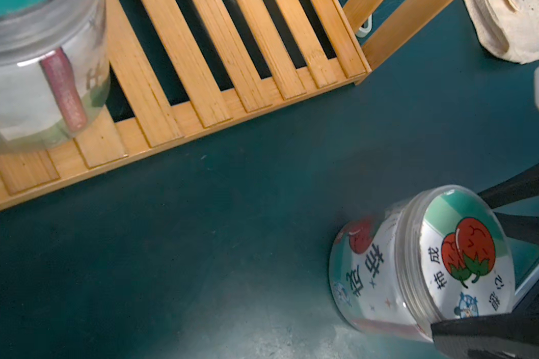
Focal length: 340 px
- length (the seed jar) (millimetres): 111
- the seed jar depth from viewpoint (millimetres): 169
